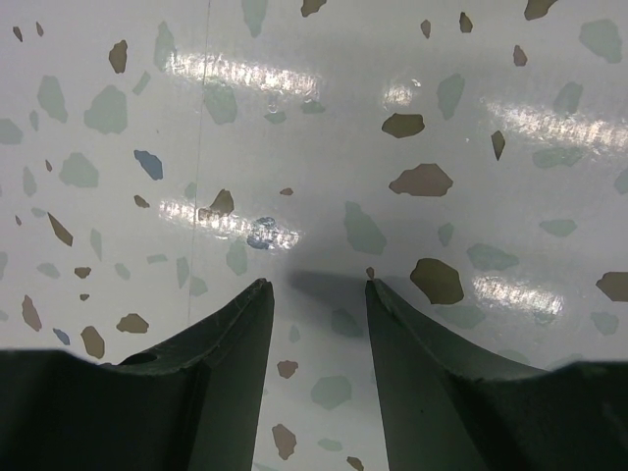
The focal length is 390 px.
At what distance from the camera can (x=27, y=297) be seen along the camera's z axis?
0.20m

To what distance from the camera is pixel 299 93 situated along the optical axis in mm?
139

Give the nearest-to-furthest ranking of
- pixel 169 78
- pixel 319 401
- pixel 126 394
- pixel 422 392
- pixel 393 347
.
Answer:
pixel 126 394
pixel 422 392
pixel 393 347
pixel 169 78
pixel 319 401

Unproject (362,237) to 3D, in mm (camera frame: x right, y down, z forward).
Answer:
(15, -1, 147)

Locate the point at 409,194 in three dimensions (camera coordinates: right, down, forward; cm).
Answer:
(3.1, -1.7, 13.8)

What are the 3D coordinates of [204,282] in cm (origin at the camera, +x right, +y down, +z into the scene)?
(-5.2, 1.8, 17.2)

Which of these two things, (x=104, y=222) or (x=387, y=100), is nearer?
(x=387, y=100)

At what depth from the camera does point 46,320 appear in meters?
0.20

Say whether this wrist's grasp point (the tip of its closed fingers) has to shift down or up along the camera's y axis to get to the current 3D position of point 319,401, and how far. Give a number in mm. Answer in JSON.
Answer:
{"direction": "down", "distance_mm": 55}

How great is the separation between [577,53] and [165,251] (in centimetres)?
17.0

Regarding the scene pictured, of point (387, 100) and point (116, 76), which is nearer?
point (387, 100)

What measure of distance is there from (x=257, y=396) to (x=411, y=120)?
103 mm

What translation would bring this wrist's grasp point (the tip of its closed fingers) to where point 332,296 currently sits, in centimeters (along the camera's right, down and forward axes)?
(0.6, 0.5, 0.8)

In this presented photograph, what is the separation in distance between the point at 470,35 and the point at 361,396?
14.3 cm

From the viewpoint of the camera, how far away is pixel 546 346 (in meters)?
0.14

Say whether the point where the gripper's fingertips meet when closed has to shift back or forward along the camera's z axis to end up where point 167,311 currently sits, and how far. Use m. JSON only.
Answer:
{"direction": "forward", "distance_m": 0.033}

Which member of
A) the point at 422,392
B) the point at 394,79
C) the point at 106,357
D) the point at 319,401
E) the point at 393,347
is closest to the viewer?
the point at 422,392

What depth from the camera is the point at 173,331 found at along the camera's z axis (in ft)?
0.61

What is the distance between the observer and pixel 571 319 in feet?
0.45

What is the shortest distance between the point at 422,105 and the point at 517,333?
0.294ft

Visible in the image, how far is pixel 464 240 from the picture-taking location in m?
0.14

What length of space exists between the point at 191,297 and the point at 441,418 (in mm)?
140

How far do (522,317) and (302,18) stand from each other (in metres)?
0.13

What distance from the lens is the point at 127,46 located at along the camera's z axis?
15.0 centimetres

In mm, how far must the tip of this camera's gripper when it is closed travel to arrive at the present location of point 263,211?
38

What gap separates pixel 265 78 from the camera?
14.0cm

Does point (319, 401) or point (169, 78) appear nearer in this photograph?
point (169, 78)
